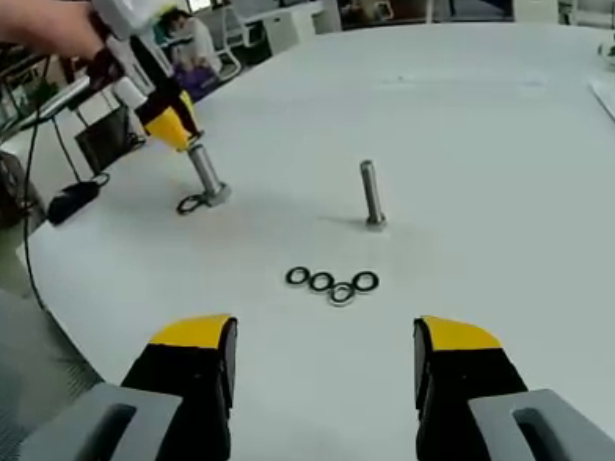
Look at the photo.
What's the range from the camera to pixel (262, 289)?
~25.5 centimeters
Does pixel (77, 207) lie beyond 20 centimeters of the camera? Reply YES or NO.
YES
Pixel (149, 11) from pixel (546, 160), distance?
~40.0 centimeters
